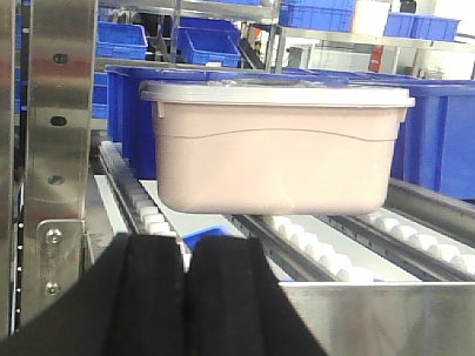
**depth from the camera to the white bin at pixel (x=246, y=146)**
Approximately 65.4 cm

